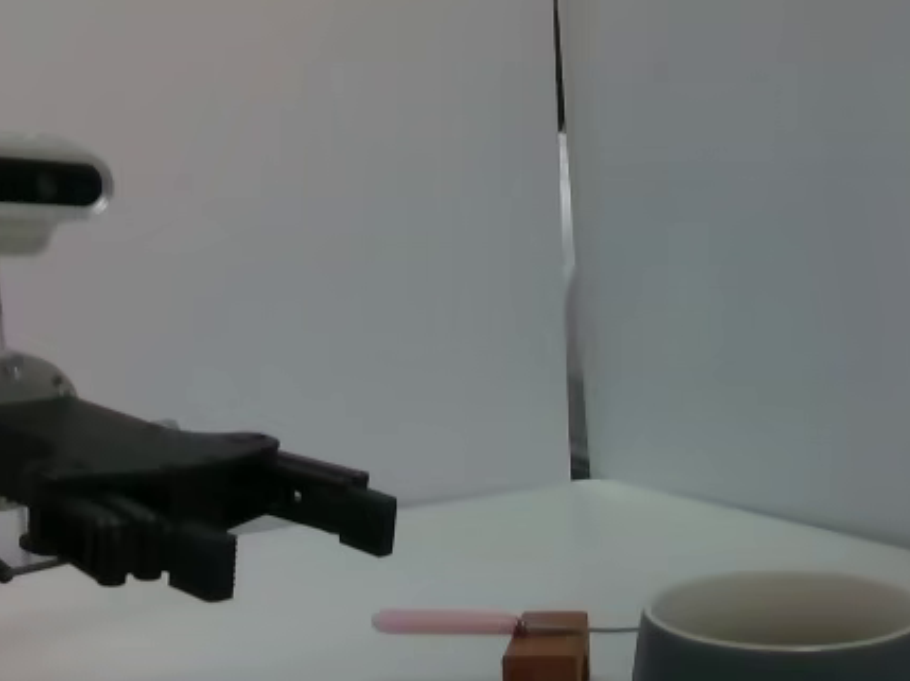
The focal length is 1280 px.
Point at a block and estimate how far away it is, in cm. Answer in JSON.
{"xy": [544, 662], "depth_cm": 51.1}
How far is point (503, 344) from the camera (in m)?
1.007
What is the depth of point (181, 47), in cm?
86.8
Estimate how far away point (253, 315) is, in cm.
91.2
